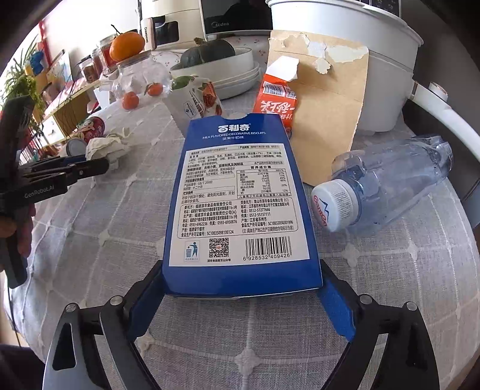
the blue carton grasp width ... 86 mm
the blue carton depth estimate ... 101 mm
